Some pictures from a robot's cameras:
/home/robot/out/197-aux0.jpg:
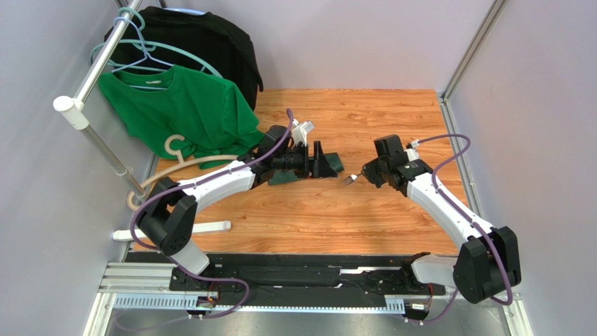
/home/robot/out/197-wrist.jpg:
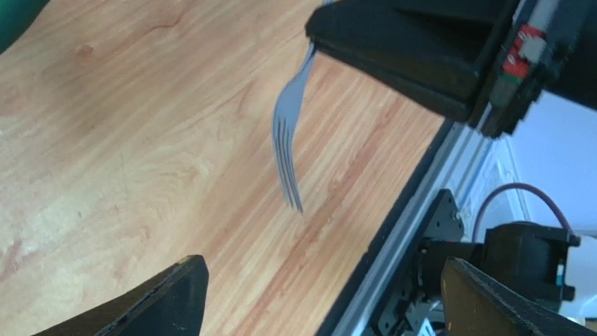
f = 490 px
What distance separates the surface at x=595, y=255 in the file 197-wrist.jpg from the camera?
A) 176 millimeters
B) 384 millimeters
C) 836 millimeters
B)
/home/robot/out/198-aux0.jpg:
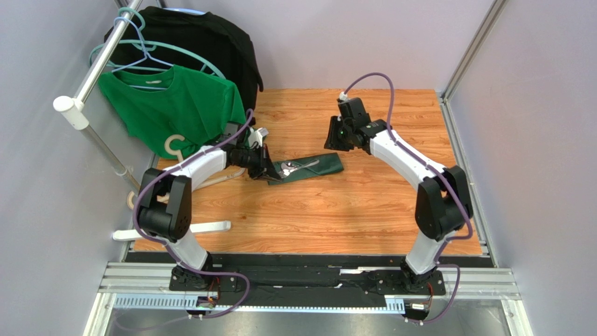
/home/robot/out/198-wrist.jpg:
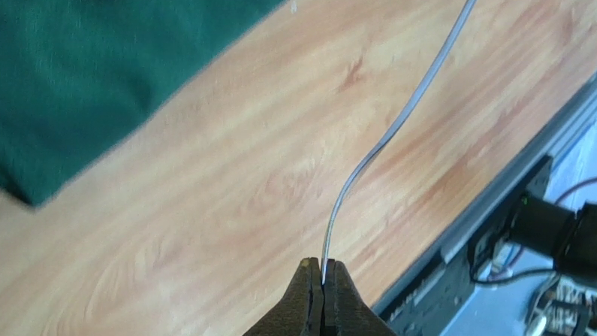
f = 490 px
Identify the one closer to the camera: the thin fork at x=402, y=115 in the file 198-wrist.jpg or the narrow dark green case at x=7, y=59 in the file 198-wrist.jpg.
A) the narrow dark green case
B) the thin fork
A)
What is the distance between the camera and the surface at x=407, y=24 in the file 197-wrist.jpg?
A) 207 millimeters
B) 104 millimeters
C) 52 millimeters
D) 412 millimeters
A)
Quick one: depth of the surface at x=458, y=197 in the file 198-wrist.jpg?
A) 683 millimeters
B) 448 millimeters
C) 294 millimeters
B)
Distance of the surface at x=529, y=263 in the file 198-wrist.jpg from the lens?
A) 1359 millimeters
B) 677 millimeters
B)
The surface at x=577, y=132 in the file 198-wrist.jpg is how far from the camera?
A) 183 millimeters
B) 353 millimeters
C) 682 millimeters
C)
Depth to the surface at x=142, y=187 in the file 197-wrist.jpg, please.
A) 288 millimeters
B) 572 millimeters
A)
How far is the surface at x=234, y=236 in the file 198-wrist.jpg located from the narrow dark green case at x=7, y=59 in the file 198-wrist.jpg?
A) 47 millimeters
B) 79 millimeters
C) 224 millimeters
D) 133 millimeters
D)
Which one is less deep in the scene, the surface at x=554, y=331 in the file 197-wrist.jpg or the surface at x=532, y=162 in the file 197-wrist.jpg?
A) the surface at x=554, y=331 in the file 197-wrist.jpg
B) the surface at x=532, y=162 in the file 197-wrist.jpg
A)
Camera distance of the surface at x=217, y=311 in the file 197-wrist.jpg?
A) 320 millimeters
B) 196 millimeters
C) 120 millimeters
A)
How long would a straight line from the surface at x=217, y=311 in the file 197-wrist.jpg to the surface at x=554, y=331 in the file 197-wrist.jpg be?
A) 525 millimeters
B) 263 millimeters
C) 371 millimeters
B)
